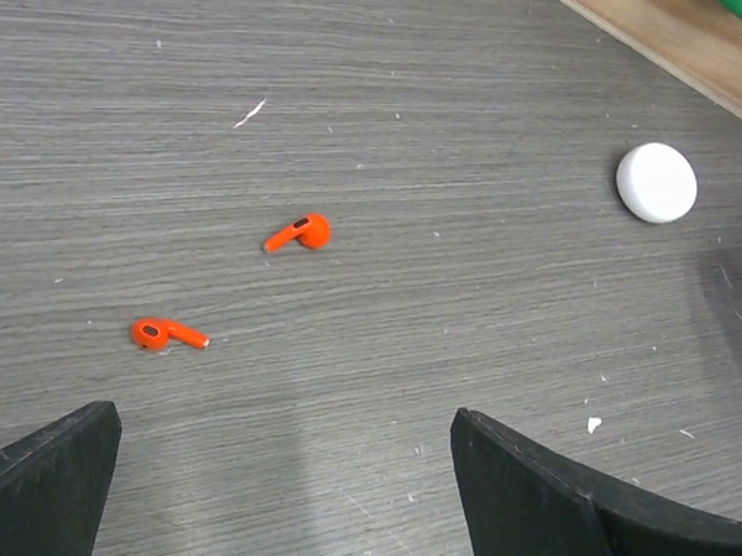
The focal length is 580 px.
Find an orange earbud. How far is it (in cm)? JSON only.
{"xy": [312, 230], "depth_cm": 26.8}
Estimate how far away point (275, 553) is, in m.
0.24
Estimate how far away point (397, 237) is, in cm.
29.4
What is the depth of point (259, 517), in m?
0.24
